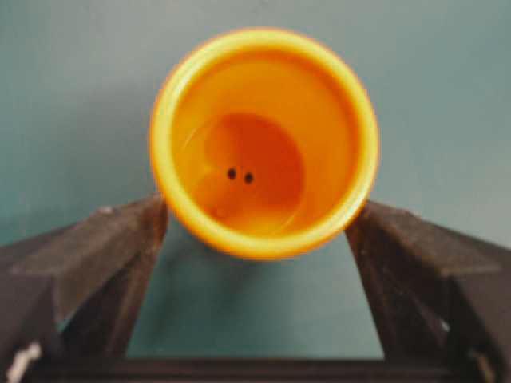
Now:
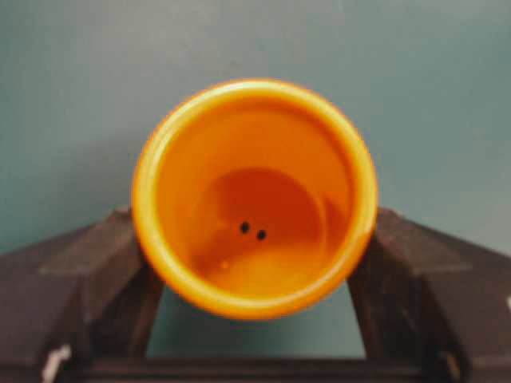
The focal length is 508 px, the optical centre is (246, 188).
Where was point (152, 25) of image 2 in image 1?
out of view
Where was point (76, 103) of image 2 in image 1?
[105, 26]
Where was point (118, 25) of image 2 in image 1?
out of view
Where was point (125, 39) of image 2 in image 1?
out of view
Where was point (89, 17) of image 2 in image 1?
out of view
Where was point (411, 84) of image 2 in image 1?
[430, 38]
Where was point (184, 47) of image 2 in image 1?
out of view
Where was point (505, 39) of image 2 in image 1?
out of view
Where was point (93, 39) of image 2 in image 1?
out of view
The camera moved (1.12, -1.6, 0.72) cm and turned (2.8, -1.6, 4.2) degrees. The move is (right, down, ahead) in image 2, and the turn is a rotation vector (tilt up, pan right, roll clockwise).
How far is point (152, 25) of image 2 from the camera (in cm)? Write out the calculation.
In image 1: out of view, so can't triangulate
Estimated depth ≈ 19.6 cm
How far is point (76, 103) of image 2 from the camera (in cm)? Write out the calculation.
In image 1: (105, 26)
Lens distortion: small
With the camera's turn undone = (105, 26) rotated by (-2.8, 1.6, -4.2) degrees = (112, 64)
Shift in y = 64 − 103 = -39 px
Pixels from centre = 64 − 188 = -124 px
Depth = (focal length × move down − pixels from centre × move ahead) ÷ shift = (508 × (-1.6) − (-124) × 0.72) ÷ (-39) = (-812.8 − (-89.28)) ÷ (-39) = -723.52 ÷ (-39) = 18.6 cm
